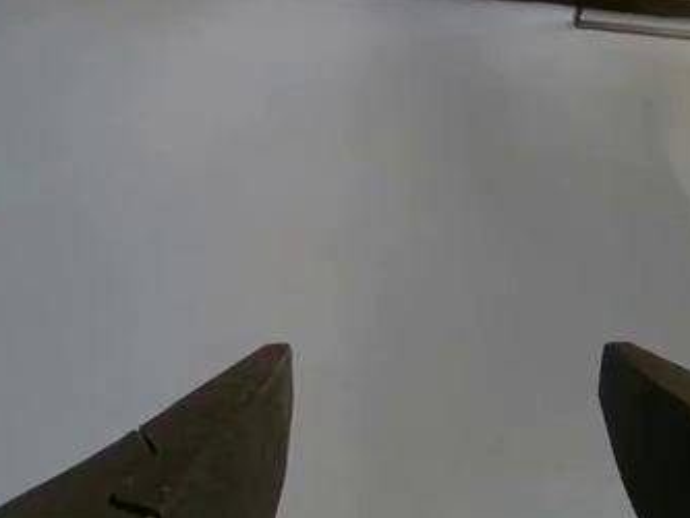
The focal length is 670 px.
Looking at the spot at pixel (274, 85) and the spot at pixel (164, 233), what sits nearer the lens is the spot at pixel (164, 233).
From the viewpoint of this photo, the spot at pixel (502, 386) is 32.3cm away.
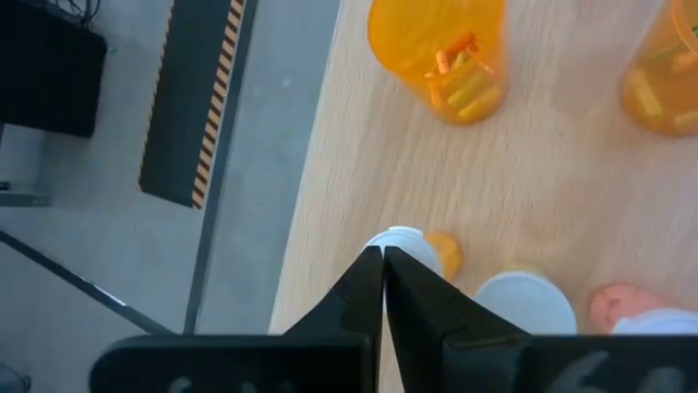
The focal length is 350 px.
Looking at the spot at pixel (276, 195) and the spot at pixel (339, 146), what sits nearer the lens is the spot at pixel (339, 146).
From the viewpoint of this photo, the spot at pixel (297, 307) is 19.6cm away.
